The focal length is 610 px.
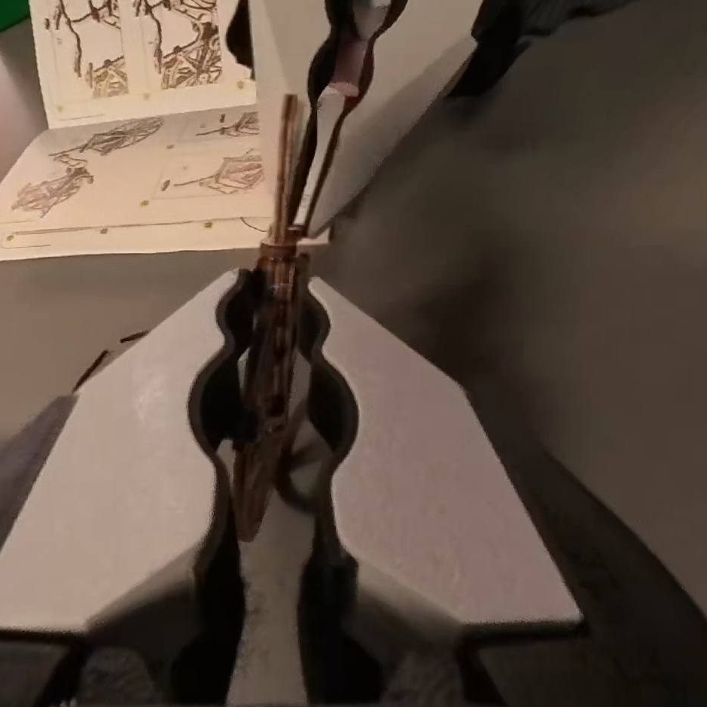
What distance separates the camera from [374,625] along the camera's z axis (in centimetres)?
7.2

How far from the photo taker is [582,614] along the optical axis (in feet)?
0.228

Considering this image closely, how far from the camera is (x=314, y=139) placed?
15.0 cm

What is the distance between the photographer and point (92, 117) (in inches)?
11.77

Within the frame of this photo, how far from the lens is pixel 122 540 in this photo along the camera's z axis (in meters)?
0.070

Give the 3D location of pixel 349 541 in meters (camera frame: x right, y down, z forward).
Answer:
(-0.001, 0.023, 0.074)

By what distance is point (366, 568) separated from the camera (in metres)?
0.071

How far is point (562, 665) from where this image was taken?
65 millimetres

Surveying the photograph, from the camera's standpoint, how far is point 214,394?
0.320ft

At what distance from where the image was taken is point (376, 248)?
0.759ft
